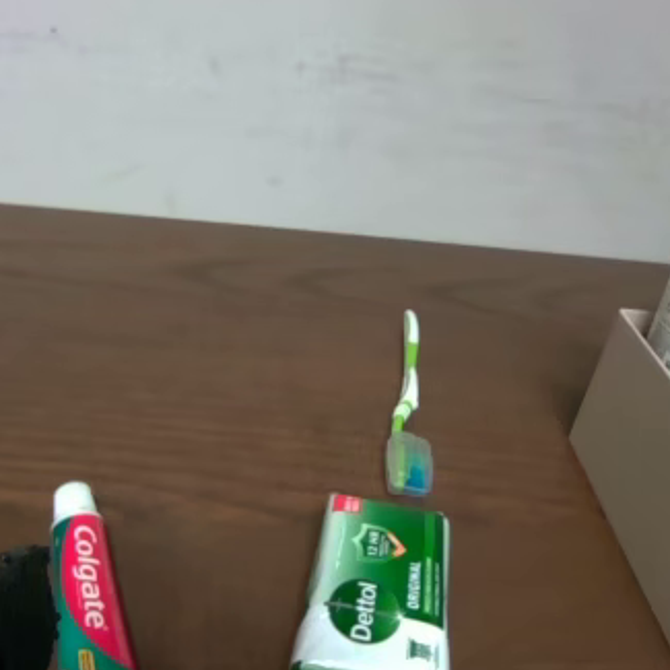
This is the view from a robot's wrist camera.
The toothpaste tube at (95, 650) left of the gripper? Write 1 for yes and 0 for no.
1
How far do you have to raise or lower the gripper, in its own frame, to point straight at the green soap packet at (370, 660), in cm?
13.4 cm down
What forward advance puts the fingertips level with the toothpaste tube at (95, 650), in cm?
9.2 cm
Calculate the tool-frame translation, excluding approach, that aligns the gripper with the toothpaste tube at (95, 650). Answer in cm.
9.3 cm left, 13.0 cm down
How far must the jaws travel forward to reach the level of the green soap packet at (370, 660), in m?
0.092 m
